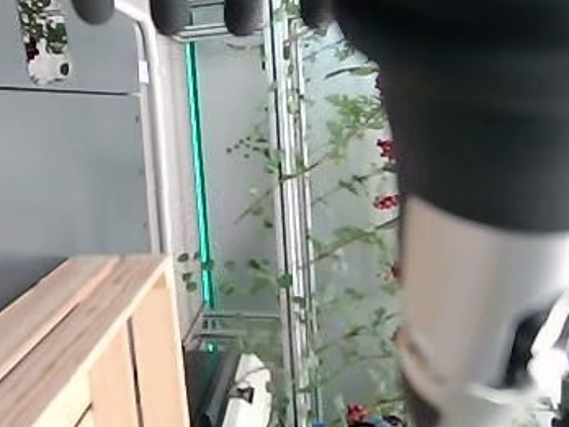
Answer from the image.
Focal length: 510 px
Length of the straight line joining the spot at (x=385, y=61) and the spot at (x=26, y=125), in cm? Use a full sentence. The distance of the spot at (x=385, y=61) from the spot at (x=26, y=125) is about 54.6 centimeters.
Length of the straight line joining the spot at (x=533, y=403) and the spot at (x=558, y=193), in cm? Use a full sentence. The distance of the spot at (x=533, y=403) from the spot at (x=558, y=193) is about 3.3 centimeters.
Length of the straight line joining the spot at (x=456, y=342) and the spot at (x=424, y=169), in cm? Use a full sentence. The distance of the spot at (x=456, y=342) from the spot at (x=424, y=169) is about 2.5 centimeters.
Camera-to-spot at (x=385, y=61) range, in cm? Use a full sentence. Looking through the camera, the spot at (x=385, y=61) is about 6.6 centimeters away.
